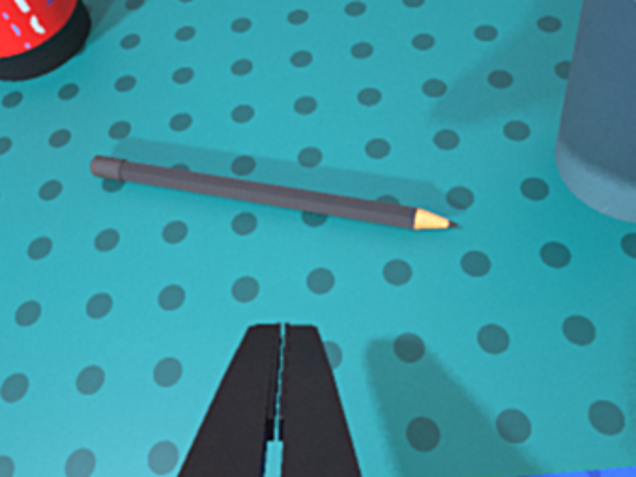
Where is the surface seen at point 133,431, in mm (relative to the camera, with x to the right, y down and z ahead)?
(-56, 59, 175)

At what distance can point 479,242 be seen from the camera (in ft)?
0.63

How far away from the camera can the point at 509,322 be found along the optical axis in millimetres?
178

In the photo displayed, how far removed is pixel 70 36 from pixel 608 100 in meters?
0.22

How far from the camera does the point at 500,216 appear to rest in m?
0.20

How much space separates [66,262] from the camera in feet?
0.67

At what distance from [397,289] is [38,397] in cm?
12.1

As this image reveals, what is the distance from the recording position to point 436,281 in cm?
18.7

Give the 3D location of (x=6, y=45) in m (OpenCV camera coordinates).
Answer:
(-0.129, -0.080, 0.234)

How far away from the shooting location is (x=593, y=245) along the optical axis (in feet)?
0.61

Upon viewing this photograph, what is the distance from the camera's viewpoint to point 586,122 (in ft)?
0.55

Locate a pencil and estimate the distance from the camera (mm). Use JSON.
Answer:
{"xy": [268, 193], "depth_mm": 200}

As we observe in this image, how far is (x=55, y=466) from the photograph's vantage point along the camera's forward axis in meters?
0.17
